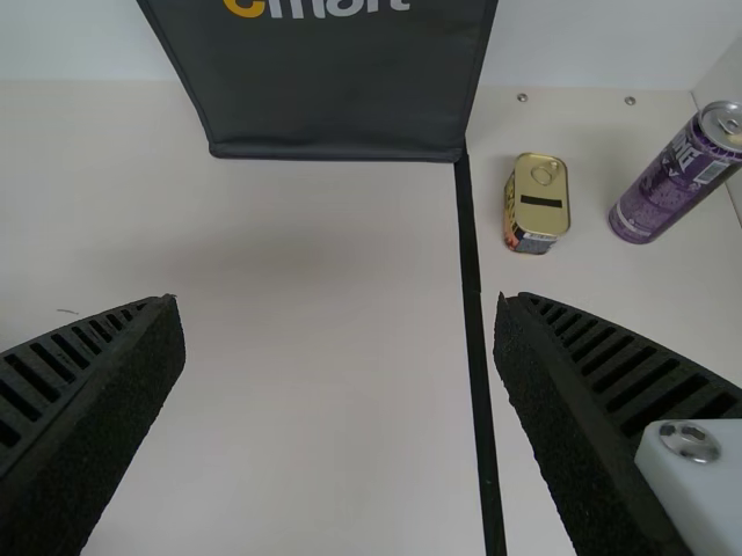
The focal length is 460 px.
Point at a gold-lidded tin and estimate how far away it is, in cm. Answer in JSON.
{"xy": [537, 191], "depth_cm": 46.7}
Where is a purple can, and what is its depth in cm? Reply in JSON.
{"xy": [702, 156], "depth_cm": 37.4}
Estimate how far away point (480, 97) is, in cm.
58.3
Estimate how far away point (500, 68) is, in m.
0.573
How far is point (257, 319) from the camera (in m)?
0.454
